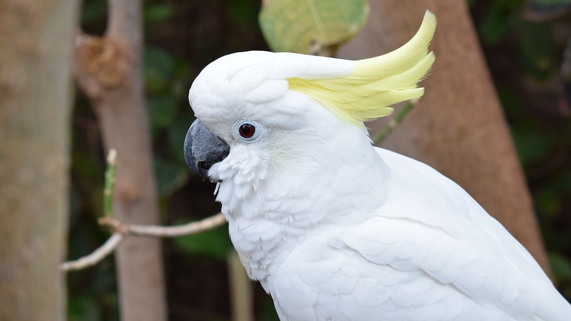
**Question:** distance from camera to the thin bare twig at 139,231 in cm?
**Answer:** 71.0

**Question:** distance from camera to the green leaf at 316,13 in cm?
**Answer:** 70.6

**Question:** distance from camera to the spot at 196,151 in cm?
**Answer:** 64.7

